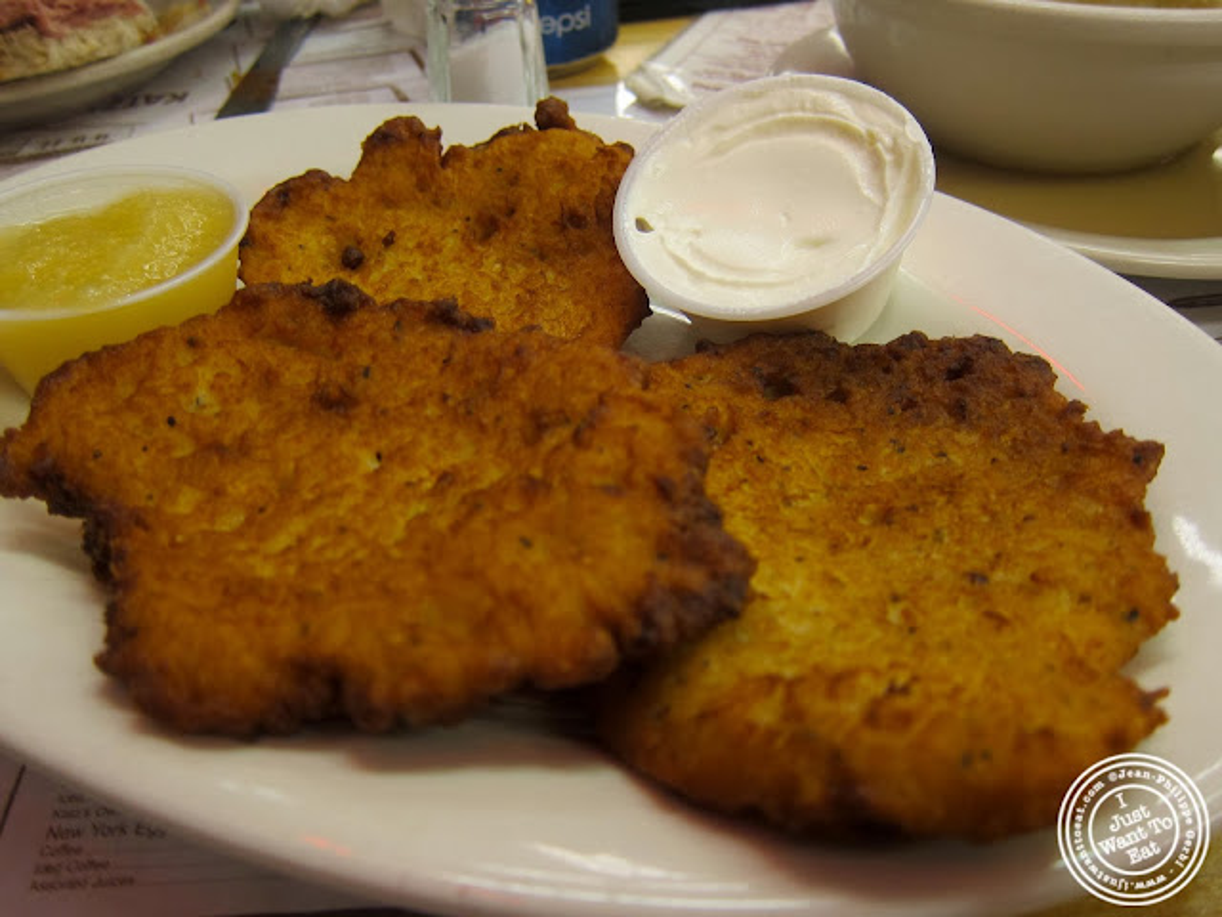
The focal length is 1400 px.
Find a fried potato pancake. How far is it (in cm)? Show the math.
Pixel: (904, 593)
Edges: (772, 816), (1041, 363)
Size in the image = √((1041 - 772)² + (816 - 363)²) = 527 px
Real size ≈ 9.8 cm
Distance = focal length × real size / size in the image = 1400 × 9.8 / 527 = 26.0 cm
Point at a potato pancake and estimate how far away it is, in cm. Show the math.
Pixel: (463, 226)
Edges: (252, 214), (611, 237)
Size in the image = √((611 - 252)² + (237 - 214)²) = 360 px
Real size ≈ 9.2 cm
Distance = focal length × real size / size in the image = 1400 × 9.2 / 360 = 35.8 cm
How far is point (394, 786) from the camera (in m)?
0.242
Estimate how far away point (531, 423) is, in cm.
27.5
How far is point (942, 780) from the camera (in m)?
0.229
